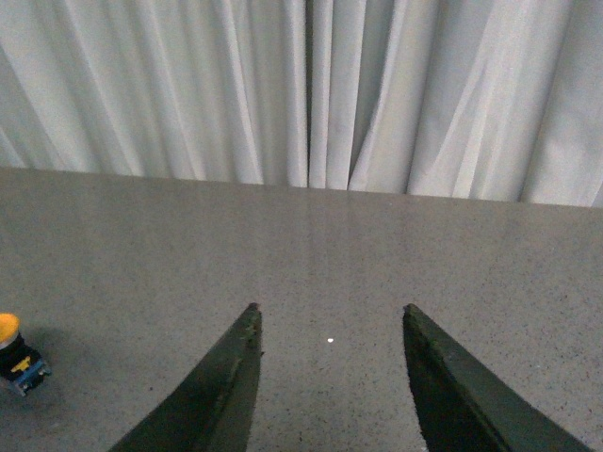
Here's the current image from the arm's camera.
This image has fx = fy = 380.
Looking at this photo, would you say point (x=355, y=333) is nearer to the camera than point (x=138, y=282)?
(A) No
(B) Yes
(B) Yes

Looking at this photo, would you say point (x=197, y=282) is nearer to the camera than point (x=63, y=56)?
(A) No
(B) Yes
(B) Yes

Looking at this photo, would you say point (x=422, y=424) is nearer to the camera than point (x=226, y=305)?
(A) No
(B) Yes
(B) Yes

